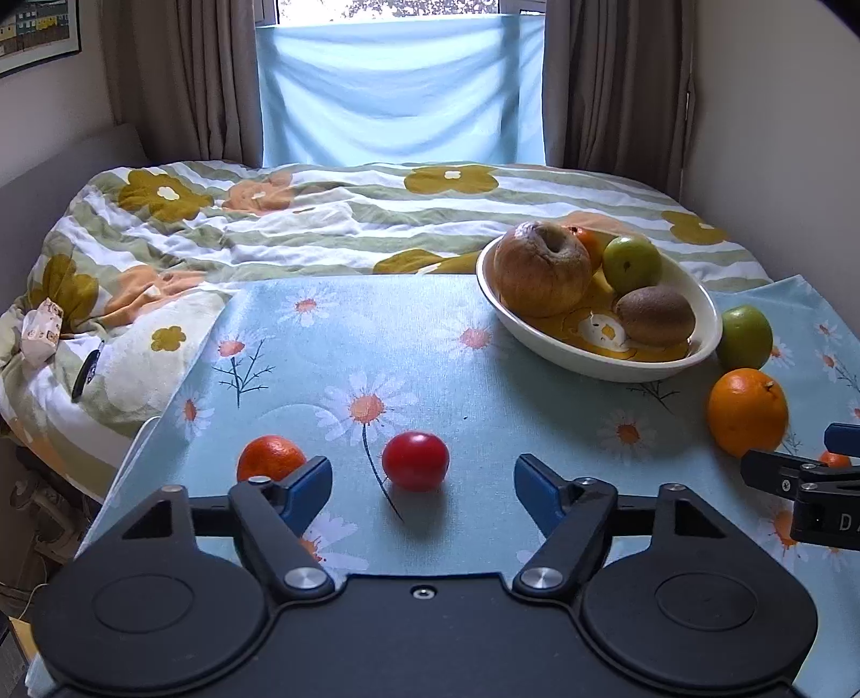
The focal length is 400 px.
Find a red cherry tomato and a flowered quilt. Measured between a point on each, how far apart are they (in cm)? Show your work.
Red cherry tomato: pixel (415, 460), depth ≈ 19.2 cm
Flowered quilt: pixel (322, 214), depth ≈ 92.1 cm
Offset across the image ≈ 50.2 cm
Depth offset = 92.1 − 19.2 = 72.9 cm
Distance = √(offset across the image² + depth offset²) = √(50.2² + 72.9²) = 88.5 cm
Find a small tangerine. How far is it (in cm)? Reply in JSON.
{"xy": [268, 457], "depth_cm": 18.4}
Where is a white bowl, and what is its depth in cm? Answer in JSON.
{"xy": [601, 360], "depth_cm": 21.5}
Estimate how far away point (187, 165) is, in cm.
112.7
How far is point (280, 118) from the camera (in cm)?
130.9
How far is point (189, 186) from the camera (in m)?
1.055
